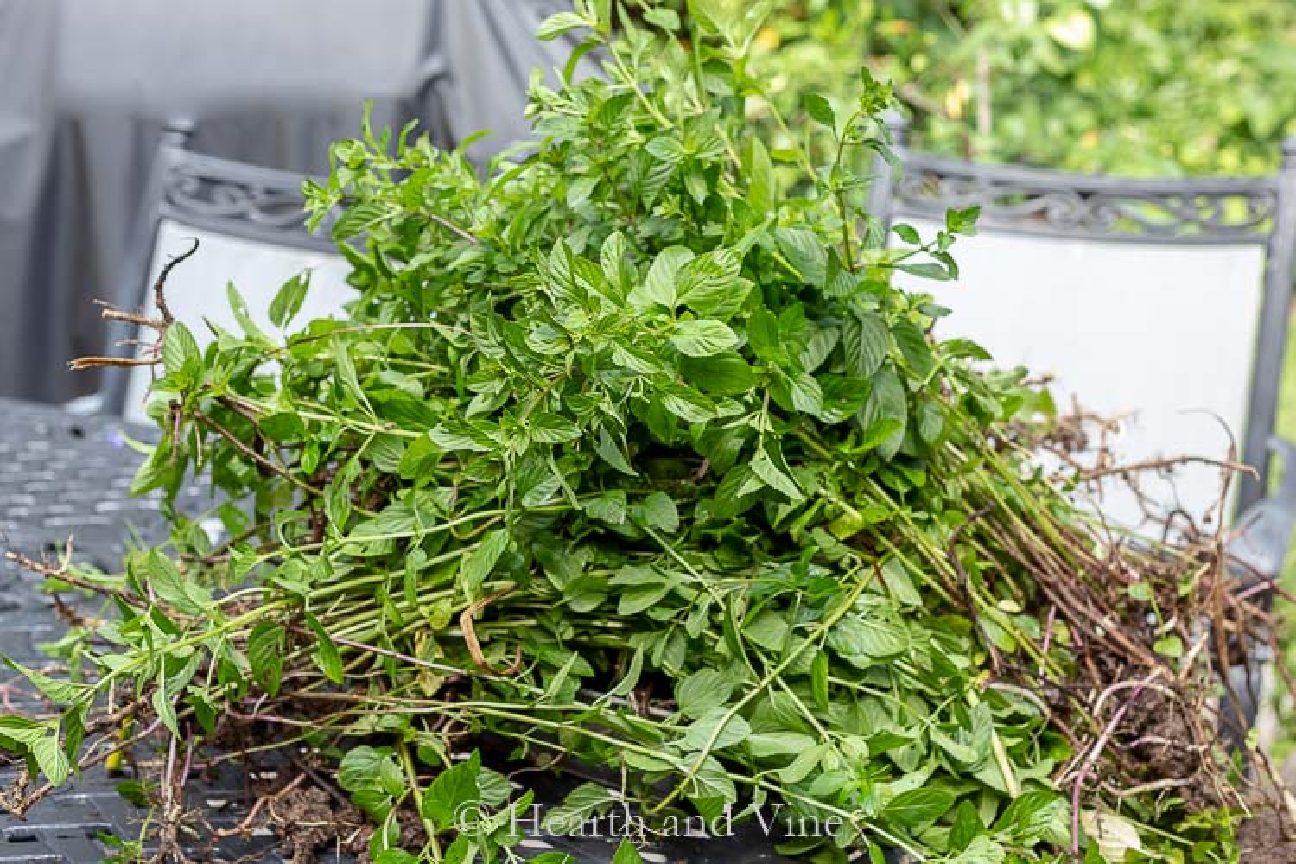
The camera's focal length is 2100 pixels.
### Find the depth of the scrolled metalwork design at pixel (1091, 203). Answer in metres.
2.64 metres.

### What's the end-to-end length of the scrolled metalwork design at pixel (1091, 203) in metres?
0.48 metres.

